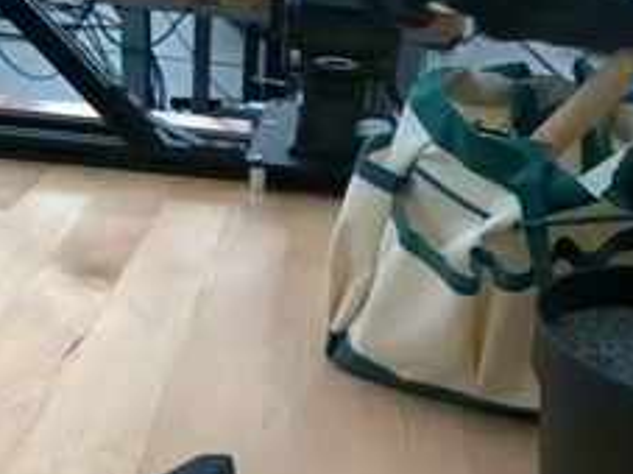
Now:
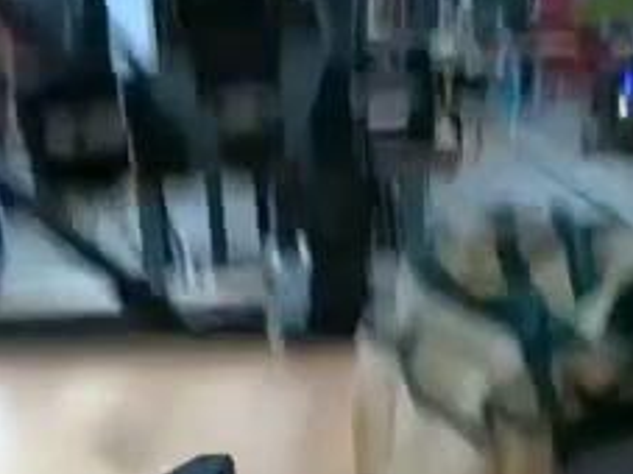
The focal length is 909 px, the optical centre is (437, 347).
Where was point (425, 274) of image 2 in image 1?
[429, 111]
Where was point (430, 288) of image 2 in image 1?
[433, 125]
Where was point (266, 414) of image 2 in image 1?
[240, 245]
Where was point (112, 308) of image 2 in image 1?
[87, 115]
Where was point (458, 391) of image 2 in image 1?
[449, 232]
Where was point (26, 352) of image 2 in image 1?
out of view
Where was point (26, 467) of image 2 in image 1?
out of view
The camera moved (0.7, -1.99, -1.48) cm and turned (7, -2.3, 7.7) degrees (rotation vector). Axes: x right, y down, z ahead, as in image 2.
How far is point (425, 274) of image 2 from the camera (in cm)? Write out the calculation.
In image 1: (429, 111)
Lens distortion: small
Without the rotation = (429, 111) rotated by (-7, 2.3, -7.7) degrees = (442, 227)
Disparity in y = 227 - 274 = -47 px
Pixels from centre = 227 - 347 = -120 px
Depth = (focal length * move down - pixels from centre * move ahead) / disparity = (909 * (-1.99) - (-120) * (-1.48)) / (-47) = (-1808.91 - 177.6) / (-47) = -1986.51 / (-47) = 42.3 cm
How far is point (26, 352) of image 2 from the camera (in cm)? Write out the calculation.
In image 1: out of view, so can't triangulate
Estimated depth: about 70.1 cm
